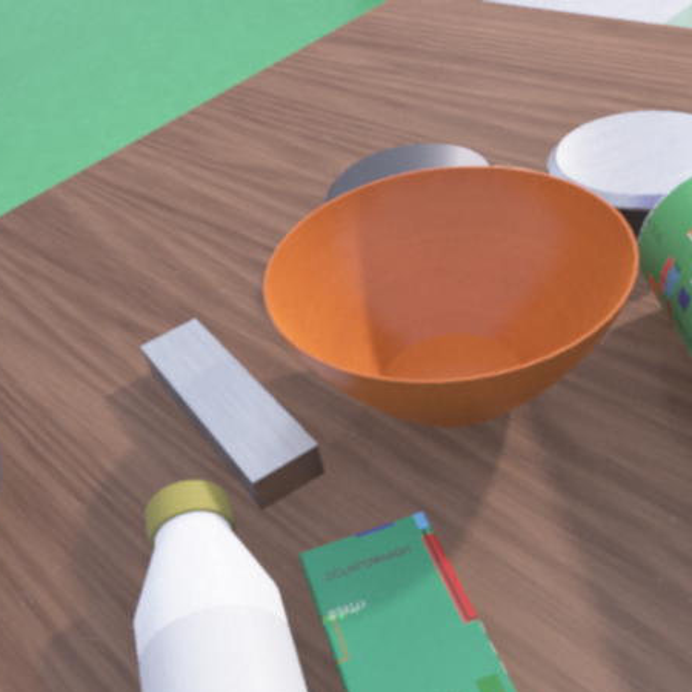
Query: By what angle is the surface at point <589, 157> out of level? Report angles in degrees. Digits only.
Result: 0
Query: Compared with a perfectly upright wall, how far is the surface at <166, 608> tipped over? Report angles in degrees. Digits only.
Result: 68
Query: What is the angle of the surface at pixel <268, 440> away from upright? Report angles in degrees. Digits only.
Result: 90
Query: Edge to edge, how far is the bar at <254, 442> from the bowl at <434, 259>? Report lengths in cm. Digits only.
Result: 2.2
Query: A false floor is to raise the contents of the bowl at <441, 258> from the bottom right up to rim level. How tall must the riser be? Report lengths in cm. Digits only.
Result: 5.9
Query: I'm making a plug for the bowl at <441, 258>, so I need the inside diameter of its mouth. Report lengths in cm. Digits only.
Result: 13.1
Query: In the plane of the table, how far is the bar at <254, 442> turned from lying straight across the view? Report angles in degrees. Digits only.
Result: 56
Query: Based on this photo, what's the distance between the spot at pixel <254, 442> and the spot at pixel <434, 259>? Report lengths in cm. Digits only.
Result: 11.6
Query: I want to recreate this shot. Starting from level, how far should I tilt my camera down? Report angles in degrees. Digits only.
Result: 40
